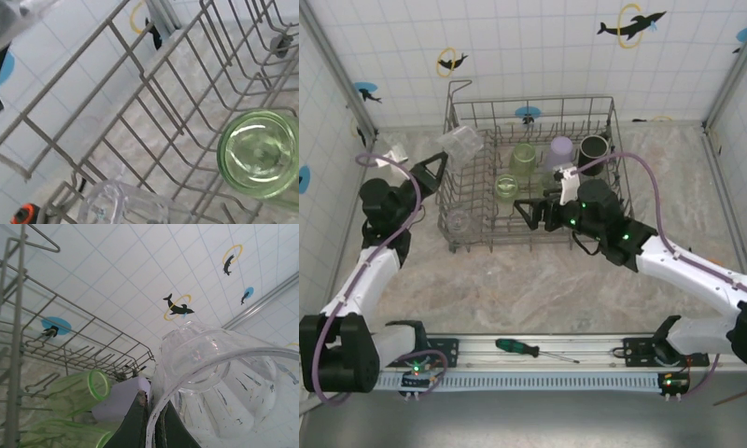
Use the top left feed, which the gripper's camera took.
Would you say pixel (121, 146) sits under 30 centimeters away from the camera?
no
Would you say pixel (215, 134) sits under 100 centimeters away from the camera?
yes
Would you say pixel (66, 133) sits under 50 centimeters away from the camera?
no
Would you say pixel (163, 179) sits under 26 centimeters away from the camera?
no
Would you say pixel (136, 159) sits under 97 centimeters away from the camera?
yes
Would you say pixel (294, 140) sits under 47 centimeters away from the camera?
yes
